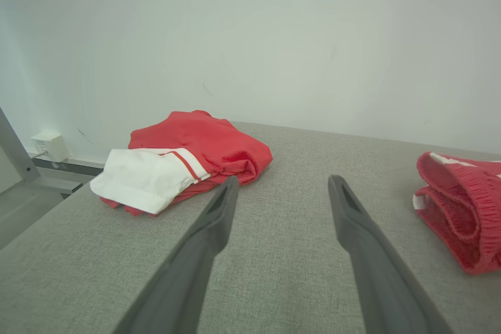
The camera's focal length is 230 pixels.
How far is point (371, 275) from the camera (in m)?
0.066
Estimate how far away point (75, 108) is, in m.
0.682
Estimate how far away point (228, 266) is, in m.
0.194
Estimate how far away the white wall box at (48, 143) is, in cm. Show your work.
Real size ≈ 11.1 cm
Endpoints: (43, 131), (58, 162)
Size in the image = √((58 - 43)² + (162 - 131)²) = 34 px
Distance from the camera = focal length × real size / size in the image = 230 × 11.1 / 34 = 75.1 cm
